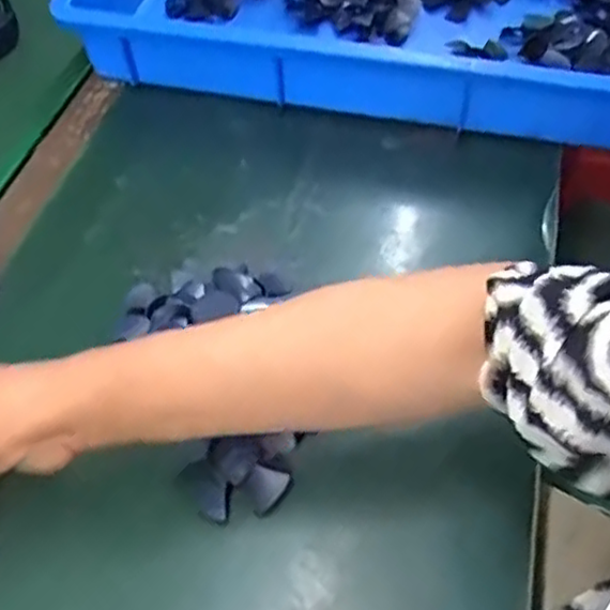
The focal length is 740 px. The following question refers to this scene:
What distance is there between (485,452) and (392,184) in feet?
0.895

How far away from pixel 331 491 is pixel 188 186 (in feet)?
0.918

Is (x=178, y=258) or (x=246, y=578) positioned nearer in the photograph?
(x=246, y=578)

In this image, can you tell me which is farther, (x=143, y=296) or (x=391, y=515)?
(x=143, y=296)

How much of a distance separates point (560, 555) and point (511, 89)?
35.3 cm

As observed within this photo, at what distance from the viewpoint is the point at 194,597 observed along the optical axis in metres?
0.420

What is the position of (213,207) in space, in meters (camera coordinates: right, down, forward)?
(-0.073, -0.079, 0.589)

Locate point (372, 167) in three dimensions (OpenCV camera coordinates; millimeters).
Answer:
(58, -118, 623)

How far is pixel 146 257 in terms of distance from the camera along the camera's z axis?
0.567m

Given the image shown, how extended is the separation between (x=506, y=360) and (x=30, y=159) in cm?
46.5

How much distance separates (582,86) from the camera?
0.548 m

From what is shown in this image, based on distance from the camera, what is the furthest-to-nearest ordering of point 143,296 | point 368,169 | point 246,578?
point 368,169
point 143,296
point 246,578

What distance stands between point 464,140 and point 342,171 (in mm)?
110

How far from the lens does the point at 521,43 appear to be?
2.250 feet

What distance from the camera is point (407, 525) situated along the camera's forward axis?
17.01 inches

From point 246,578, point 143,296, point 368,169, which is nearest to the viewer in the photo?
point 246,578

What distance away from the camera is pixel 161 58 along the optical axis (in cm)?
64.0

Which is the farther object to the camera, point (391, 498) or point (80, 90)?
point (80, 90)

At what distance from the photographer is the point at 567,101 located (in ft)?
1.868

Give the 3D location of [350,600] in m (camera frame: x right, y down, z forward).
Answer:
(0.025, 0.160, 0.415)

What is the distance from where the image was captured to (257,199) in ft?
1.934

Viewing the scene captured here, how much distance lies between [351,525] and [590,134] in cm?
37.6

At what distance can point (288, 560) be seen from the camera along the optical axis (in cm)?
42.8
